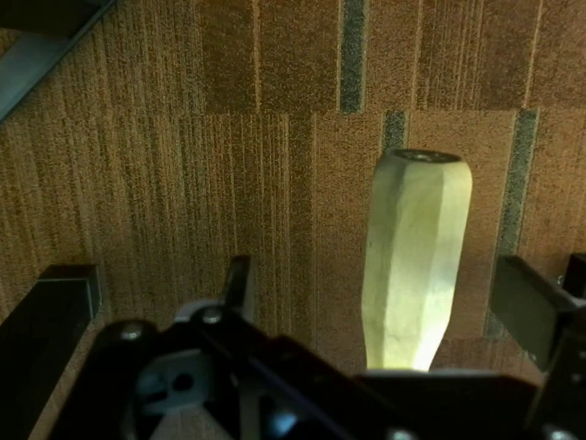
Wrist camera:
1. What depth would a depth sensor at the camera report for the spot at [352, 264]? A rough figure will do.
109 cm
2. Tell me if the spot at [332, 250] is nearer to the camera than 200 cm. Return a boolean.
true
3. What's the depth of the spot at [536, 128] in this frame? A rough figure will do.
103 cm
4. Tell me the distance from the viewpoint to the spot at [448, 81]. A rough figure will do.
97 cm
